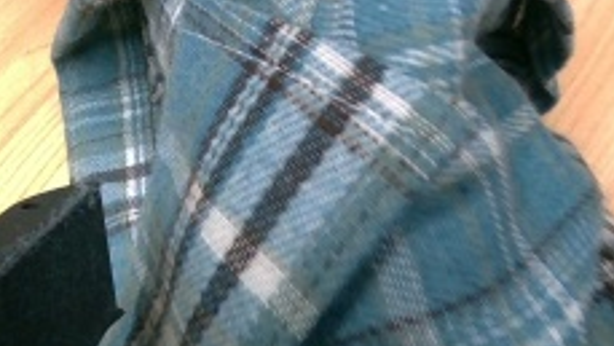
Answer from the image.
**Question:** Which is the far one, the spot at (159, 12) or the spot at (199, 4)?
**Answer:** I'd go with the spot at (159, 12).

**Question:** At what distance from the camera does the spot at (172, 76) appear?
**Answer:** 9.7 cm or so.

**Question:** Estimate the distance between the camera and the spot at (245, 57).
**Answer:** Its depth is about 8.3 cm.

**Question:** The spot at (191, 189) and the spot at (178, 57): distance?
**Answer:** Close to 2.3 cm.

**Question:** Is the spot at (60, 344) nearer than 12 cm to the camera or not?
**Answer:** yes

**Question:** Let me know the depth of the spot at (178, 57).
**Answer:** About 9.6 cm from the camera.

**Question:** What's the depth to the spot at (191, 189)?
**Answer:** 8.7 cm or so.

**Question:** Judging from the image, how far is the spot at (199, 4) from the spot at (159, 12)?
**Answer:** My estimate is 2.6 cm.

